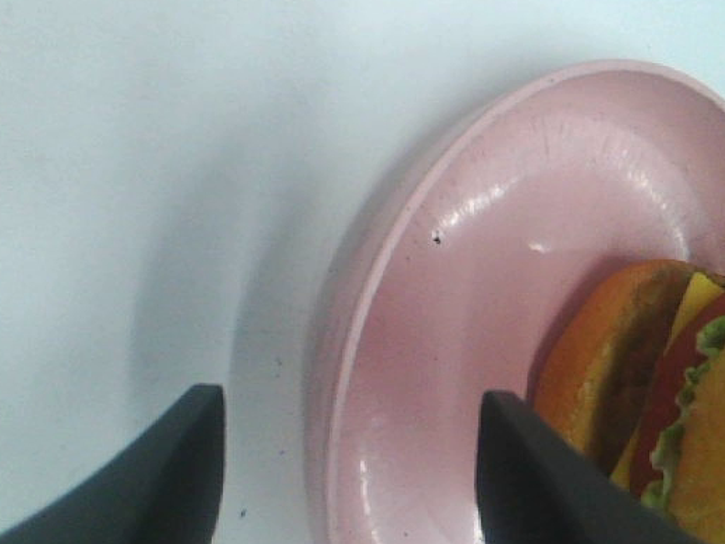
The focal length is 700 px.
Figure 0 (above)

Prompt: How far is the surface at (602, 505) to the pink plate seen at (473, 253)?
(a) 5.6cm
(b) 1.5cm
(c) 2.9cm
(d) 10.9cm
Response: d

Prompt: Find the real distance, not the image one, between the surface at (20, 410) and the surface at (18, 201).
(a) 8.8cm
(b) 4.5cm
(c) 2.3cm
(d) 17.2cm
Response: b

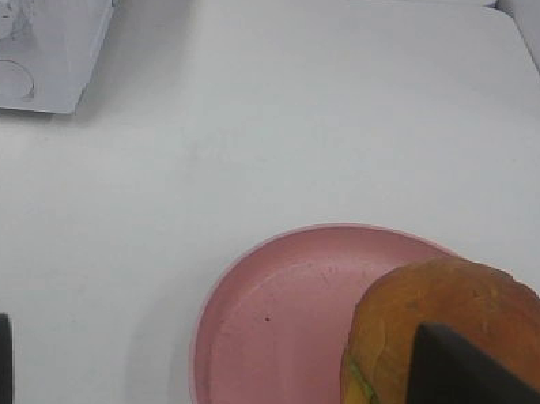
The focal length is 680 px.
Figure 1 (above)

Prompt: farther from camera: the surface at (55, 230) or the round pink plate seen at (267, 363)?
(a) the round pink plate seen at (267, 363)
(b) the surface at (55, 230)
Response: b

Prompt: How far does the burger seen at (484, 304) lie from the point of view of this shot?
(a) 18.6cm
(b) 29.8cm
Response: b

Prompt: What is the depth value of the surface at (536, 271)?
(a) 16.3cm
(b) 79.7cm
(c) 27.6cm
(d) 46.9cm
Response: d

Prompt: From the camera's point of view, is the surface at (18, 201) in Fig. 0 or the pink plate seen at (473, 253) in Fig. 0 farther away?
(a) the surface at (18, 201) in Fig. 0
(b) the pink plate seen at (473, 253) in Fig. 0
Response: b

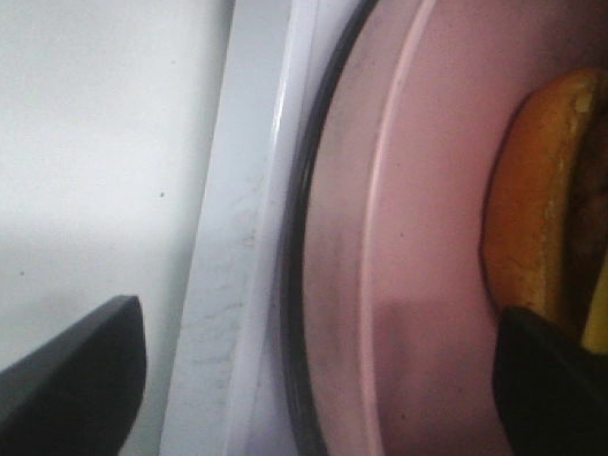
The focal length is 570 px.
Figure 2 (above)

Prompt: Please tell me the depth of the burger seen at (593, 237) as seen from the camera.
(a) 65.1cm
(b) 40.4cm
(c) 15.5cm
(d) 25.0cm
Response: c

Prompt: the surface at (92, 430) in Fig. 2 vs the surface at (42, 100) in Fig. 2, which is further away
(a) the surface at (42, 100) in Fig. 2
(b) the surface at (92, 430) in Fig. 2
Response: a

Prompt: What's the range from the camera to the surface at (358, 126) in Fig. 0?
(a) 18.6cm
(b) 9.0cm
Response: a

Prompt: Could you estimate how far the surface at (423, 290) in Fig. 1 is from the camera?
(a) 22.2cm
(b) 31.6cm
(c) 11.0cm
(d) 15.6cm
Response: b

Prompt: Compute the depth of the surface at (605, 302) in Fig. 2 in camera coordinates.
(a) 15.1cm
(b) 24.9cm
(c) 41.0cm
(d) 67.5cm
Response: a

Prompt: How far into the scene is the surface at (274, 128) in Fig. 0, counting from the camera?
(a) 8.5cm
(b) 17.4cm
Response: b

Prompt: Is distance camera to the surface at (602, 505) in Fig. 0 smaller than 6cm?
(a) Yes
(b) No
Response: b

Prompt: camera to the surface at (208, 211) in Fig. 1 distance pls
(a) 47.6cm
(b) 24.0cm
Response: a

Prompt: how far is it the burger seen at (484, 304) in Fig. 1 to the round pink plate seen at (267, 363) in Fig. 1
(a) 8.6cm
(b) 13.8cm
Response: b

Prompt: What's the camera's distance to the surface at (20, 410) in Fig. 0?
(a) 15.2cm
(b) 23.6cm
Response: a

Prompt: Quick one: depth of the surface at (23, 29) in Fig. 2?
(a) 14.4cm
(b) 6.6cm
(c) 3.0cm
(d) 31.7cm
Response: a

